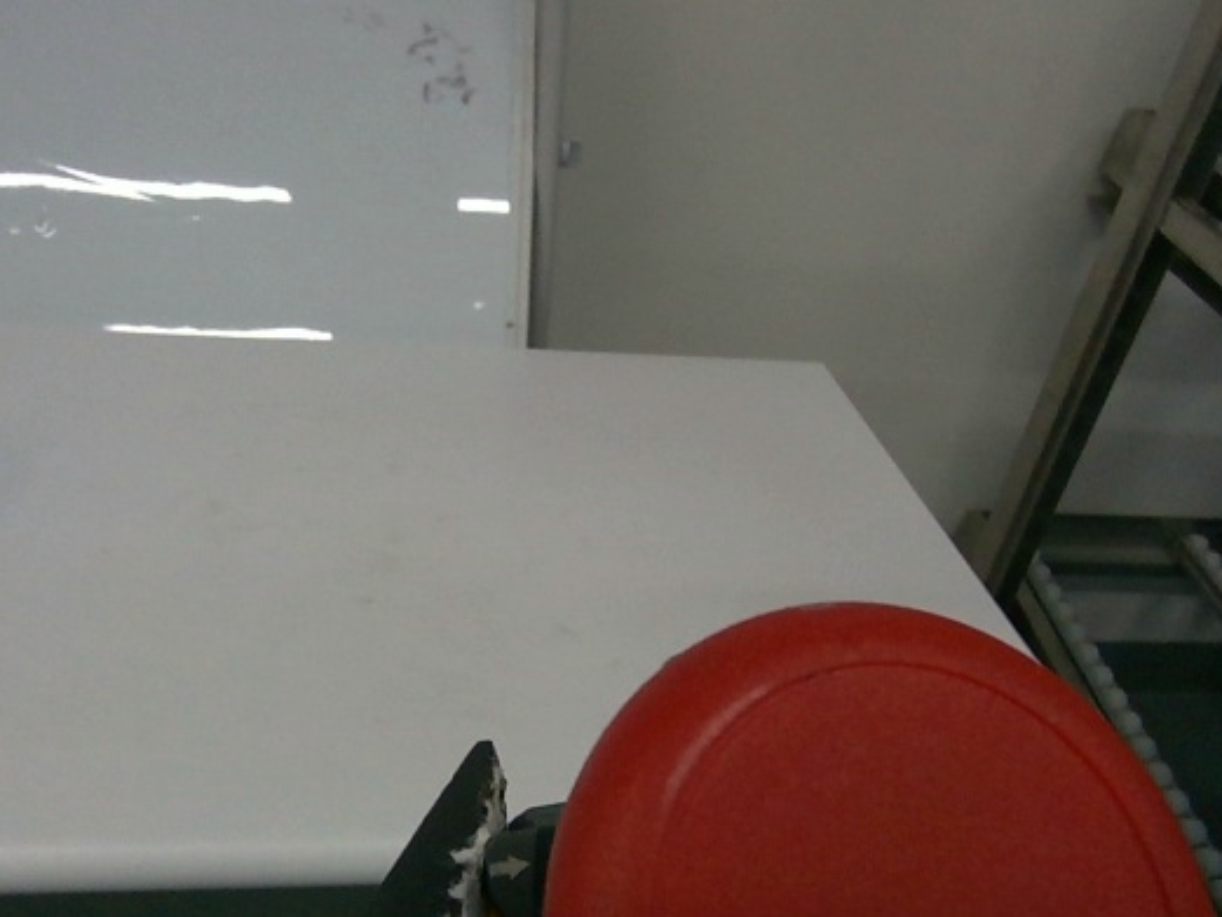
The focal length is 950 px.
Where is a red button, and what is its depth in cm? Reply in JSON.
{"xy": [885, 859], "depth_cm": 6.0}
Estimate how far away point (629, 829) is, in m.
0.065
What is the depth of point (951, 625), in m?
0.067
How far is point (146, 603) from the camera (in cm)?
48.4
